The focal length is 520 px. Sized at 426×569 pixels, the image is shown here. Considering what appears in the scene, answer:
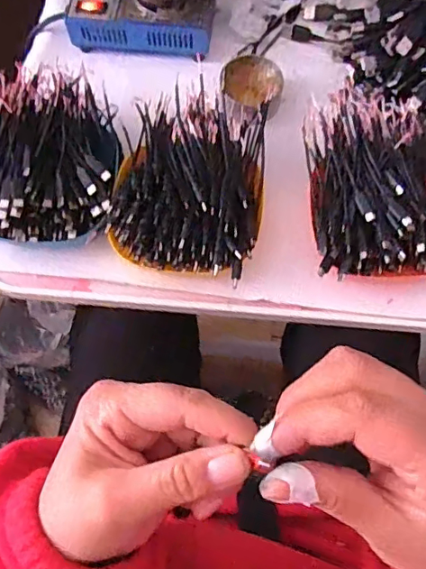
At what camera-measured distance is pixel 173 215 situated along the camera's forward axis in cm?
44.2

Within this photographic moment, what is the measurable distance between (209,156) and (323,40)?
0.23 m

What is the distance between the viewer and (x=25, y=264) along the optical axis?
494 mm

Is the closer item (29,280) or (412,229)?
(412,229)

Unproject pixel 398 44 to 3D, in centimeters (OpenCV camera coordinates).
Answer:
(17.9, -22.8, 52.5)

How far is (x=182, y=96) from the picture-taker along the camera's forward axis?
50.8 cm

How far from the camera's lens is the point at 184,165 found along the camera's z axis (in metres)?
0.47

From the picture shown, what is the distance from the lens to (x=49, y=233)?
1.569ft

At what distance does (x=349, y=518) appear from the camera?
201mm

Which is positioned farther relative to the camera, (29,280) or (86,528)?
(29,280)

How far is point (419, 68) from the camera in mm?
518

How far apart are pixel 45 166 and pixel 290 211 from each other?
246 millimetres

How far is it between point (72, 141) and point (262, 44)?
248 mm

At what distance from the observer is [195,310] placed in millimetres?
482

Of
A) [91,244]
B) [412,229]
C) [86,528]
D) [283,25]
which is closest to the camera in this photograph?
[86,528]

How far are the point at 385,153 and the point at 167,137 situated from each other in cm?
19.6

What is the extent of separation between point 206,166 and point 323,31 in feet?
0.83

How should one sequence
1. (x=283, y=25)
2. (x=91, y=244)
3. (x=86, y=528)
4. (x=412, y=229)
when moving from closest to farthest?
(x=86, y=528), (x=412, y=229), (x=91, y=244), (x=283, y=25)

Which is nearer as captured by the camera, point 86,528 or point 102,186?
point 86,528

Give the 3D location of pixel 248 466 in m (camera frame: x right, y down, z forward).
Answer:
(0.014, 0.075, 0.207)

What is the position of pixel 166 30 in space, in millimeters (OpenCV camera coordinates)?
(-48, -262, 578)

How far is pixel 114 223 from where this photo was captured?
0.46 meters

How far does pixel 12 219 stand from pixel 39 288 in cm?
7.0
